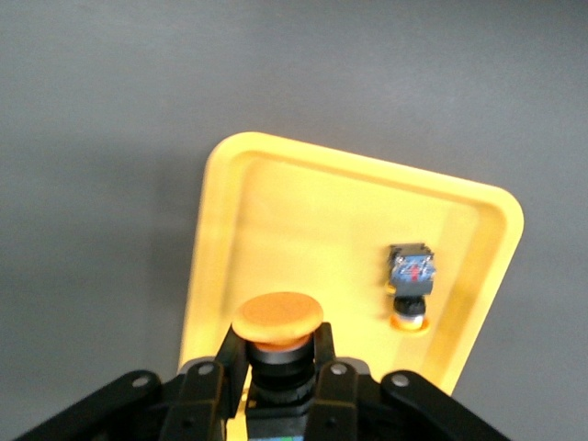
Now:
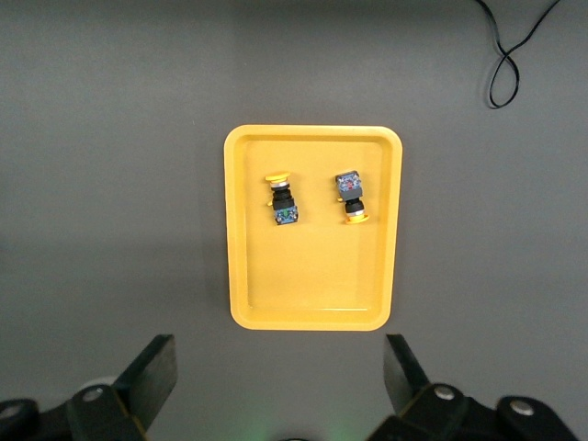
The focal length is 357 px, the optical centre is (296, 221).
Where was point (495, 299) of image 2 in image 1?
out of view
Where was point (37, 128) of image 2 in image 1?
out of view
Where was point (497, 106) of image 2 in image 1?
out of view
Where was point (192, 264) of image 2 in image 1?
[126, 327]
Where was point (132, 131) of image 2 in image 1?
[51, 94]
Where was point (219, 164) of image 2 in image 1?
[196, 185]
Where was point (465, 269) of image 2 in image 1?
[546, 418]
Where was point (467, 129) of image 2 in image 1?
out of view
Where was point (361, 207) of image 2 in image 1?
[422, 309]
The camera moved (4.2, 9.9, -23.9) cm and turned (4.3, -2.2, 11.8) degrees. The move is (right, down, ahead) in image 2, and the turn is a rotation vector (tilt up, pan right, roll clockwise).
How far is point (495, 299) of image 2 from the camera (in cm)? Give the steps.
Same point in image 1: out of view, so can't triangulate
Depth by eye ≈ 60.8 cm
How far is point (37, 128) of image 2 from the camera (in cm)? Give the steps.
Same point in image 1: out of view, so can't triangulate
Depth by eye ≈ 55.6 cm
